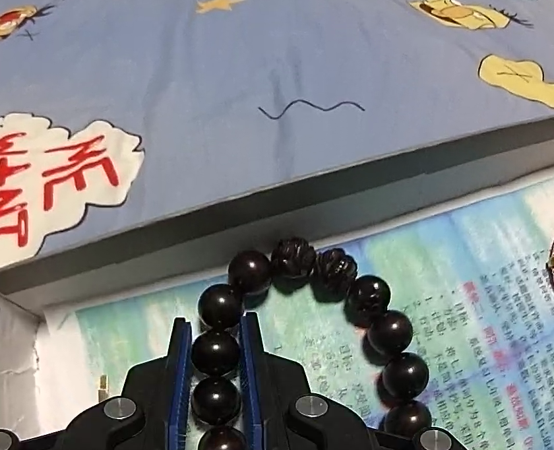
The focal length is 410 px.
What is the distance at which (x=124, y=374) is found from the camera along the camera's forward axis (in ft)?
0.392

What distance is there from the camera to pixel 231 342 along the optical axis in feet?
0.381

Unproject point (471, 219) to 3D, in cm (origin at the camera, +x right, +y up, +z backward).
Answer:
(8.5, 0.3, -16.2)

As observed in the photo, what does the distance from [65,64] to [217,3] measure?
153mm

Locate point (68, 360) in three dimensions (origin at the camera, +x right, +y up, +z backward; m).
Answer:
(-0.070, -0.047, -0.120)

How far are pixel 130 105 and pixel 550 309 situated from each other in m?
0.236

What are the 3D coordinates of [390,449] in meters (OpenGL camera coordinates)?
(0.024, -0.043, -0.069)

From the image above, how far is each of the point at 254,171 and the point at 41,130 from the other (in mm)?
129

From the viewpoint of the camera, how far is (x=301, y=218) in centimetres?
13.8

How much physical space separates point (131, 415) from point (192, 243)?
0.069 m

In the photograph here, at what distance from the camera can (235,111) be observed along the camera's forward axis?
0.700ft

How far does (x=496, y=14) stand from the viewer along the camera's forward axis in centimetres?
35.4

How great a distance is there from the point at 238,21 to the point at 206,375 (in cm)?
28.1

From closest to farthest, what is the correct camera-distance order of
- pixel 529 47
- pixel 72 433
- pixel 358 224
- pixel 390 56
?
pixel 72 433, pixel 358 224, pixel 390 56, pixel 529 47

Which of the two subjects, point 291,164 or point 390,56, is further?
point 390,56

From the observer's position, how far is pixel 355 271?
139 millimetres

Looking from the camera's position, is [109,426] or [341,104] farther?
[341,104]

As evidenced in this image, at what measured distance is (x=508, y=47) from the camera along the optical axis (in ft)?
0.970

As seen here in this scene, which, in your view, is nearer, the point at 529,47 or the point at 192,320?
the point at 192,320

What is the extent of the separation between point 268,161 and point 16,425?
0.150 metres

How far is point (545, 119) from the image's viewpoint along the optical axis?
0.510 feet

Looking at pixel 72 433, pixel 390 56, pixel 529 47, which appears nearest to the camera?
pixel 72 433

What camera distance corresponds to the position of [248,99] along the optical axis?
0.727 feet
